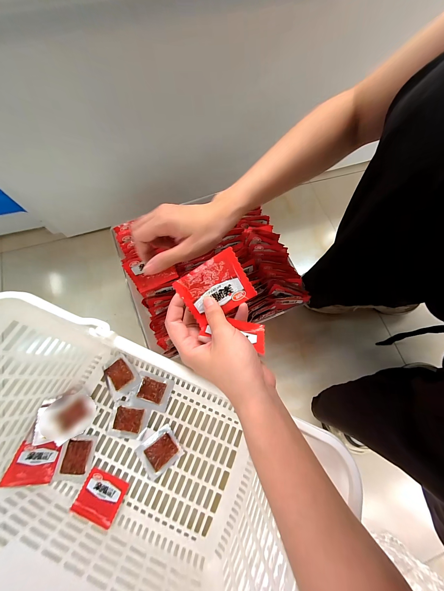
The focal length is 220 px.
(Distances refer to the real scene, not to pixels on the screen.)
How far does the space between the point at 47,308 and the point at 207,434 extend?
0.335 meters

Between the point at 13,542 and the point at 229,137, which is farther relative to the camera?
the point at 229,137

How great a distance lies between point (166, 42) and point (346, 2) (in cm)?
25.7

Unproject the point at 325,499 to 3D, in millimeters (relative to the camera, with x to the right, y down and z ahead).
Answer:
(79, 156, 170)

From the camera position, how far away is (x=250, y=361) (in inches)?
7.49

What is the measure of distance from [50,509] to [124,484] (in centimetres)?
10.2

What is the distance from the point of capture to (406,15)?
0.343 m

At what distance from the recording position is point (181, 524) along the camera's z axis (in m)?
0.366

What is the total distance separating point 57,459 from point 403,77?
0.697 m

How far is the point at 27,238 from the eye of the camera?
52.7 centimetres

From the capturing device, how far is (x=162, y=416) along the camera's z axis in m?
0.418

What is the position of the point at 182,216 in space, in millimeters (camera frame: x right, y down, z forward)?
(-47, -94, 264)

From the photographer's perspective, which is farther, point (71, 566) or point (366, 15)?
point (366, 15)

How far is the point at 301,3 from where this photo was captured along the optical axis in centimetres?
30.5

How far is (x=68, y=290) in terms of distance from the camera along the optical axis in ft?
1.681

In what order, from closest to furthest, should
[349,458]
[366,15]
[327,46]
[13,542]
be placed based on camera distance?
1. [349,458]
2. [13,542]
3. [366,15]
4. [327,46]

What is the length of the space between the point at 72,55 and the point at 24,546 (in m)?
0.622

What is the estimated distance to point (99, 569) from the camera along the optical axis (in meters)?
0.292

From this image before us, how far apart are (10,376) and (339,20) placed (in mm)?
692

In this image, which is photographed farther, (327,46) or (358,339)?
(358,339)

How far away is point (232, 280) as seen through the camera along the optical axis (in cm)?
24.4

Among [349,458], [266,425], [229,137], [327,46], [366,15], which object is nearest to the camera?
[266,425]

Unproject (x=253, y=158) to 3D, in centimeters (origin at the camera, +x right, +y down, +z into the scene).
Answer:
(7.3, -31.8, 51.9)
